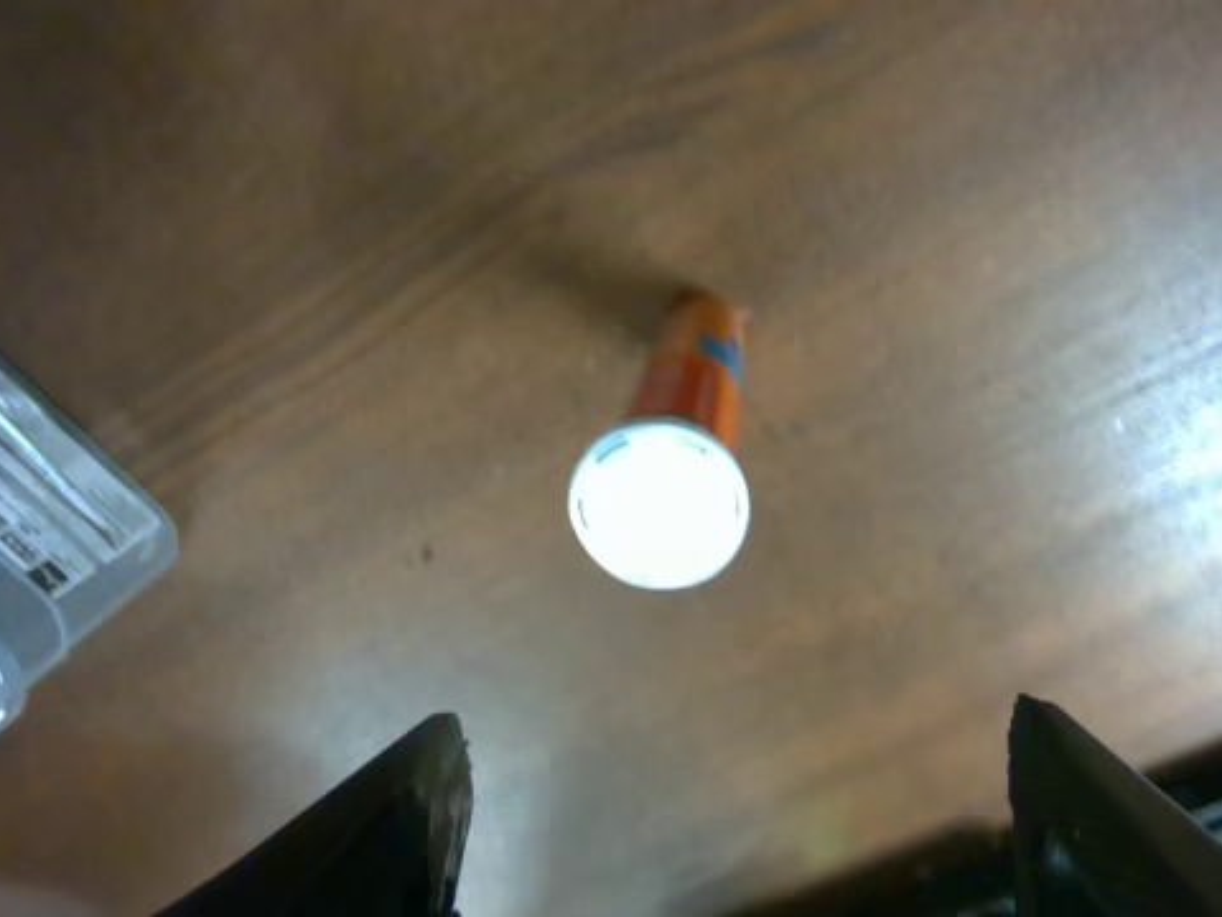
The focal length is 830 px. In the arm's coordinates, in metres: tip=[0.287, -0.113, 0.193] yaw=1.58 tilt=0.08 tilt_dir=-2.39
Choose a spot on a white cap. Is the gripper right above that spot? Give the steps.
White cap: pixel (658, 482)
Going straight down, the gripper lands at: (727, 504)
Offset right in the image ≈ -0.014 m
Offset up in the image ≈ 0.004 m
Image right, in the arm's axes = (cos(yaw), sin(yaw)) = (cos(1.58), sin(1.58)) = (-0.009, 1.000)
Image up, in the arm's axes = (-sin(yaw), cos(yaw)) = (-1.000, -0.009)
Move = offset right · image right + offset up · image up = -0.014 · (-0.009, 1.000) + 0.004 · (-1.000, -0.009) = (-0.004, -0.014) m
New position = tip + move = (0.287, -0.113) + (-0.004, -0.014) = (0.283, -0.127) m
Distance to move = √((-0.004)² + (-0.014)²) = 0.015 m
Lined up (within 0.02 m)? 0.015 < 0.02, so yes
